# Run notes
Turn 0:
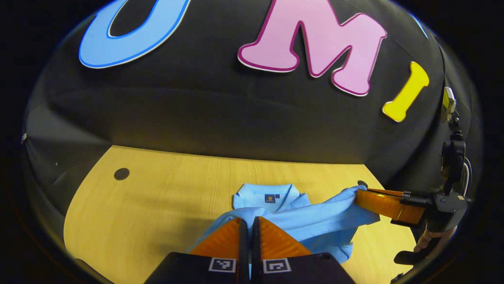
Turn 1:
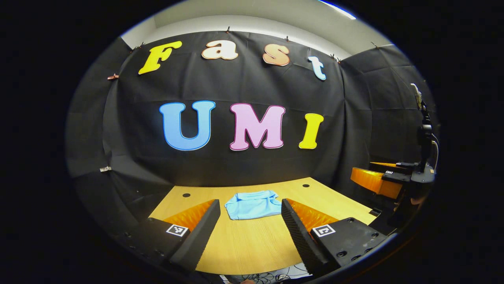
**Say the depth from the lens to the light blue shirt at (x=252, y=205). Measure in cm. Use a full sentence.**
The light blue shirt at (x=252, y=205) lies at roughly 62.4 centimeters from the camera.

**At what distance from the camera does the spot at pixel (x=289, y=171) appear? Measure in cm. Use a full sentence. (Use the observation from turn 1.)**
The camera depth at the spot at pixel (x=289, y=171) is 91.4 centimeters.

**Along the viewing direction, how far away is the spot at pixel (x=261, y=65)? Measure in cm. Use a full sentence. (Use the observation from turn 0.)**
Seen from the camera, the spot at pixel (x=261, y=65) lies at a depth of 25.5 centimeters.

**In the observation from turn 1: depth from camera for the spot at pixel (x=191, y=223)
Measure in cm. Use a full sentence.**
The distance between the lens and the spot at pixel (x=191, y=223) is 7.9 centimeters.

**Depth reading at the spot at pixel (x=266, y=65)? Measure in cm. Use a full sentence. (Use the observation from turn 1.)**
In camera coordinates, the spot at pixel (x=266, y=65) has a depth of 71.3 centimeters.

